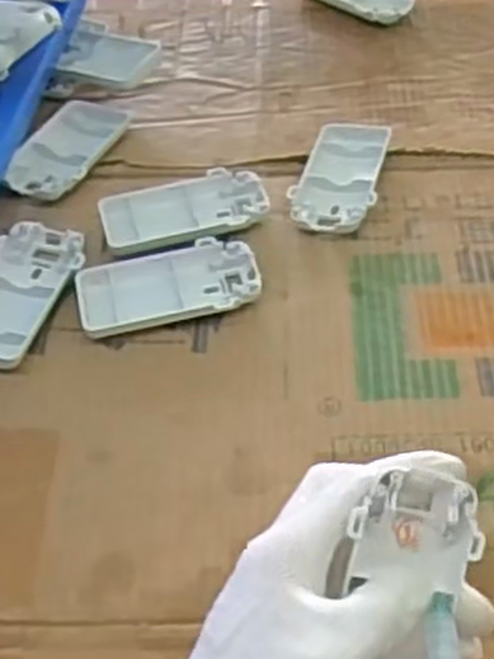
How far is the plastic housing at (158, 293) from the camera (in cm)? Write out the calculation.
Edge pixels: (78, 305), (258, 266)
True size ~ 10.1 cm
Size in pixels = sqrt((258 - 78)**2 + (305 - 266)**2) = 184 px
Focal length ~ 930 px
Distance from the camera = focal length * true size / size in pixels = 930 * 10.1 / 184 = 51.0 cm
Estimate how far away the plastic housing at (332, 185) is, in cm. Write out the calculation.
Edge pixels: (339, 123), (339, 234)
True size ~ 6.9 cm
Size in pixels = 234 - 123 = 111 px
Distance from the camera = focal length * true size / size in pixels = 930 * 6.9 / 111 = 57.8 cm
